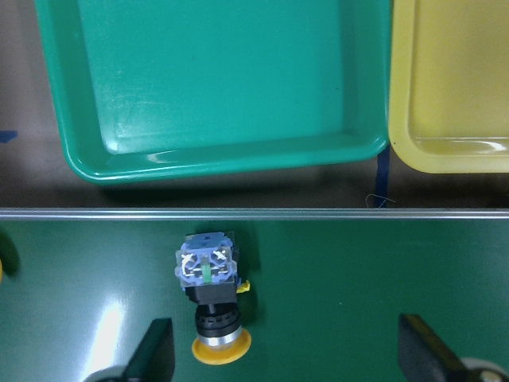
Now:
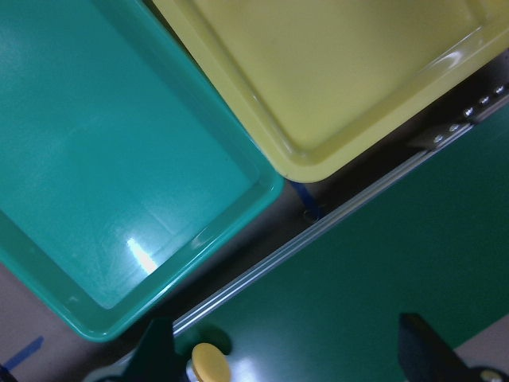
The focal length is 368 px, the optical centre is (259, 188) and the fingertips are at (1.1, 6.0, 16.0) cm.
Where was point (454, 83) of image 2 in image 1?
out of view
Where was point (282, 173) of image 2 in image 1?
[392, 138]
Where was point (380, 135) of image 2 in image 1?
[499, 169]
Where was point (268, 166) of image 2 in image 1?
[380, 124]
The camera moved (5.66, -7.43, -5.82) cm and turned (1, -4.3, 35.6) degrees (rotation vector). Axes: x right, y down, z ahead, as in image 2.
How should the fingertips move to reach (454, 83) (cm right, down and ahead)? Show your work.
In image 1: out of view, so can't triangulate
Depth by eye ≈ 31.2 cm
Right of the camera = (x - centre x) × depth / focal length = (454 - 259) × 31.2 / 368 = 16.5 cm
Down from the camera = (y - centre y) × depth / focal length = (83 - 188) × 31.2 / 368 = -8.9 cm
Offset = (right, down, depth) - fingertips = (16.5, -8.9, 31.2) - (1.1, 6.0, 16.0) = (15.4, -14.9, 15.2) cm
Between the fingers? no
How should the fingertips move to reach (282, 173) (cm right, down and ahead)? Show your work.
In image 1: (392, 138)
Lens distortion: small
With the camera's turn undone = (392, 138) rotated by (-1, 4.3, -35.6) degrees = (368, 65)
Parallax in y = 65 - 173 = -108 px
Pixels from centre = 65 - 188 = -123 px
Depth = (focal length × move down - pixels from centre × move ahead) / parallax = (368 × (-7.43) - (-123) × (-5.82)) / (-108) = (-2734.24 - 715.86) / (-108) = -3450.1 / (-108) = 31.9 cm
Right of the camera = (x - centre x) × depth / focal length = (282 - 259) × 31.9 / 368 = 2.0 cm
Down from the camera = (y - centre y) × depth / focal length = (173 - 188) × 31.9 / 368 = -1.3 cm
Offset = (right, down, depth) - fingertips = (2.0, -1.3, 31.9) - (1.1, 6.0, 16.0) = (0.9, -7.3, 15.9) cm
Between the fingers? no
